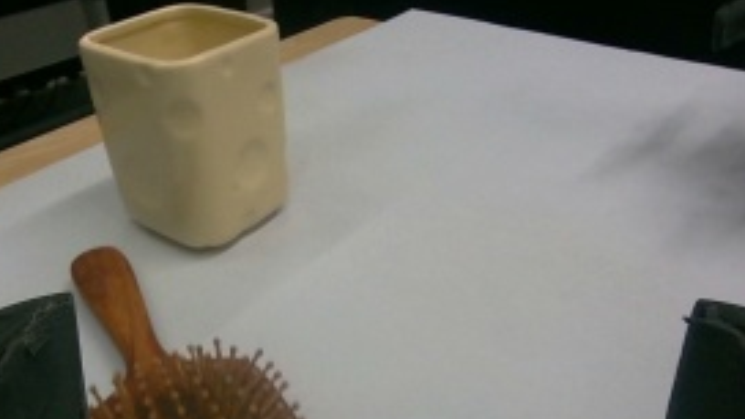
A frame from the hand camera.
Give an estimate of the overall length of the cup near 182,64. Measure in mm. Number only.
139
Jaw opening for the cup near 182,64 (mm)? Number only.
98
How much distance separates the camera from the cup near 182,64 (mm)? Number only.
272
